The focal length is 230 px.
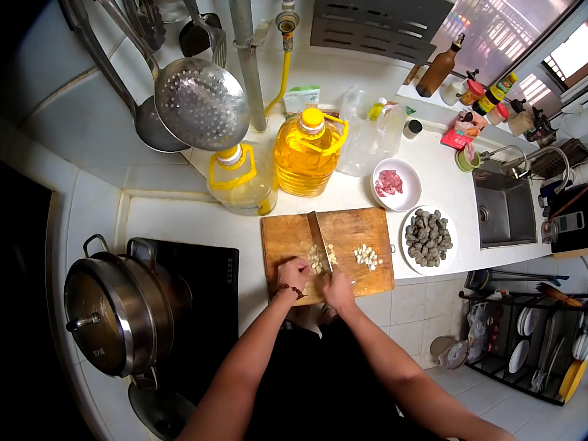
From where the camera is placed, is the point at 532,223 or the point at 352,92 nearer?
the point at 352,92

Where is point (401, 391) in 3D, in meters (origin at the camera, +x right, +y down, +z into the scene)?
(0.182, 0.315, 0.288)

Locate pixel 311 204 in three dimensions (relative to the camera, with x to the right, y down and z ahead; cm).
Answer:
(5.7, -5.2, 72.4)

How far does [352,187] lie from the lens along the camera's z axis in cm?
73.0

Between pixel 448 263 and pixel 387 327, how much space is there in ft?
3.13

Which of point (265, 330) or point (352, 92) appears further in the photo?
point (352, 92)

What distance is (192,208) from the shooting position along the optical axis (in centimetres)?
67.2

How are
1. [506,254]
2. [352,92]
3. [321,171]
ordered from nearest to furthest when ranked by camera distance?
[321,171]
[352,92]
[506,254]

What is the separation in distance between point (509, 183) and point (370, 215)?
3.518 ft

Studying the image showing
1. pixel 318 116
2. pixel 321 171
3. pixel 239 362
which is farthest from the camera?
pixel 321 171

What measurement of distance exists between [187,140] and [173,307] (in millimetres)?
374

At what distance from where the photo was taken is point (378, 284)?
0.66m

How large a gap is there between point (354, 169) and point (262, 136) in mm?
335

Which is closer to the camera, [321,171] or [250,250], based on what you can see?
[321,171]

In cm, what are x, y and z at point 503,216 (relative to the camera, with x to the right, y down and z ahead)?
(125.2, -1.7, 92.4)

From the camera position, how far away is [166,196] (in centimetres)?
66.1

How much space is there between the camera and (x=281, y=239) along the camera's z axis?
0.67m

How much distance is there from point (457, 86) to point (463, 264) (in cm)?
66.6

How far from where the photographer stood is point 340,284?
1.749 feet

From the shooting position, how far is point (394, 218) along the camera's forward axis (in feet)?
2.25

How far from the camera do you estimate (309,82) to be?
1.998ft

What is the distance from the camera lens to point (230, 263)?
0.68m

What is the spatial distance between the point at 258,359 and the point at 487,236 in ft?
4.18
